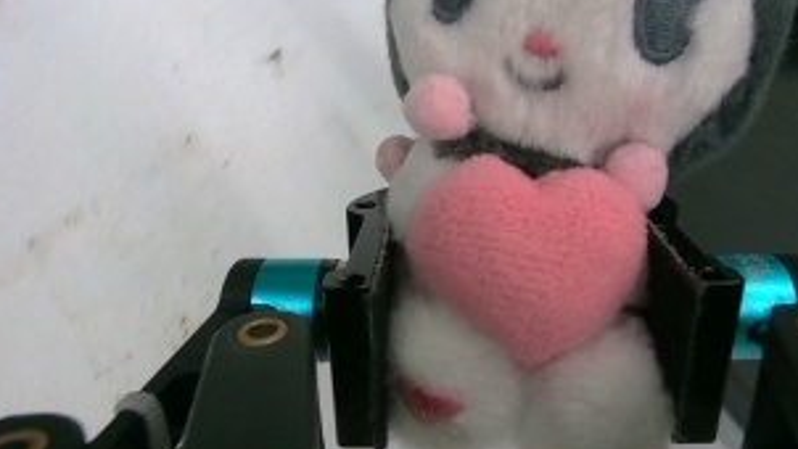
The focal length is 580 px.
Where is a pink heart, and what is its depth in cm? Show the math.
Pixel: (527, 246)
Opposite edges: (450, 173), (616, 312)
Span in pixels = √((616 − 450)² + (312 − 173)²) = 217 px
Real span ≈ 3.0 cm
Depth = focal length × real span / span in pixels = 580 × 3.0 / 217 = 8.0 cm
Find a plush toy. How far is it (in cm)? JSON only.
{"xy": [593, 9], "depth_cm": 7.1}
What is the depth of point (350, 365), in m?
0.075
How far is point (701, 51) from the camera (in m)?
0.073
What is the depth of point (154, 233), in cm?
21.8
